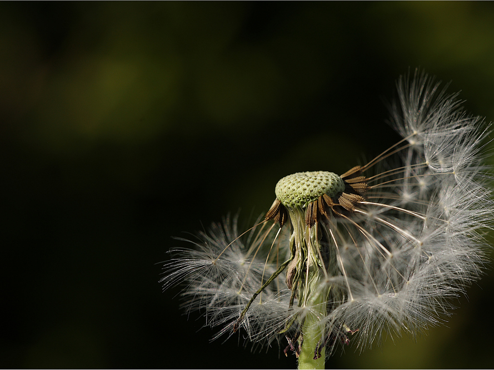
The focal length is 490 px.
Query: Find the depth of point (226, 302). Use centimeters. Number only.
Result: 7.1
